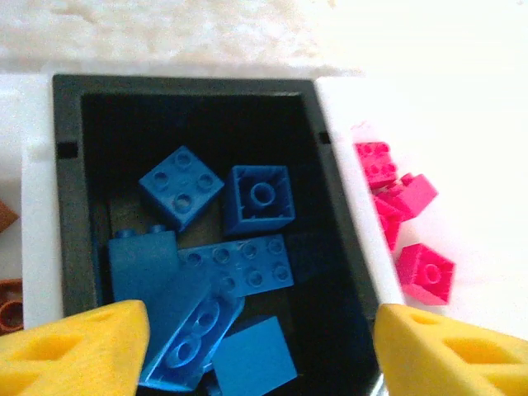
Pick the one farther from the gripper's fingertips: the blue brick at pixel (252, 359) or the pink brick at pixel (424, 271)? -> The pink brick.
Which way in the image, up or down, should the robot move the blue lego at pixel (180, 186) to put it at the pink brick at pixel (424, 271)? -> Down.
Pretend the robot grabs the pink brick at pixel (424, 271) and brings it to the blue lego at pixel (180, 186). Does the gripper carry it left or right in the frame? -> Left.
